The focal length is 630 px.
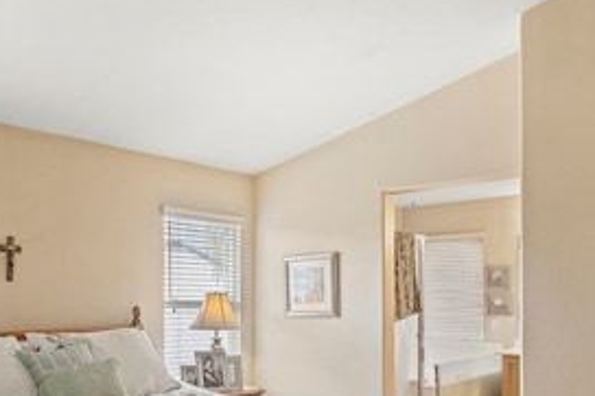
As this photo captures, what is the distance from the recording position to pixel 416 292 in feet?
18.6

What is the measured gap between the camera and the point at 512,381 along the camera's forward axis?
20.6 ft

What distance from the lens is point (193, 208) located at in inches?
191

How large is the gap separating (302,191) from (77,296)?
203 centimetres

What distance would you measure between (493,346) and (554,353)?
3.02 metres

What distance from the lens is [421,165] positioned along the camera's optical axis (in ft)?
15.0

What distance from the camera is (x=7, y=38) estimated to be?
2848 mm

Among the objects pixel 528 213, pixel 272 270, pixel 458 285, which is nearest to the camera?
pixel 528 213

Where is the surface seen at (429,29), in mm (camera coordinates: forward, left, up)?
(3739, -661, 868)

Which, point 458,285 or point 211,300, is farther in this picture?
point 458,285

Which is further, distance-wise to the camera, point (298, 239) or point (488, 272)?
point (488, 272)

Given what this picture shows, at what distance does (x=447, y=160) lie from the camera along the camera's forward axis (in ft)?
14.6

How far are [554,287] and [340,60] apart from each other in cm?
169

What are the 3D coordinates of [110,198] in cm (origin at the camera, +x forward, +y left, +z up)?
(425, 131, 0)

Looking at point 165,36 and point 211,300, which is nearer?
point 165,36

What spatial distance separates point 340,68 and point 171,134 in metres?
1.20

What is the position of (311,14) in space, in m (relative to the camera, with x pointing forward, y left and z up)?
(3.29, -0.03, 0.87)

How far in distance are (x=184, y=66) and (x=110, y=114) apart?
662mm

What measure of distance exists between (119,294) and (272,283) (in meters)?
1.43

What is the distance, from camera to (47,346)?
126 inches

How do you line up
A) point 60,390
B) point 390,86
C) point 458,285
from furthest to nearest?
point 458,285 > point 390,86 > point 60,390

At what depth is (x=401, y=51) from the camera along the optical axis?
392cm

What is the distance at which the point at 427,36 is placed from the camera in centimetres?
380
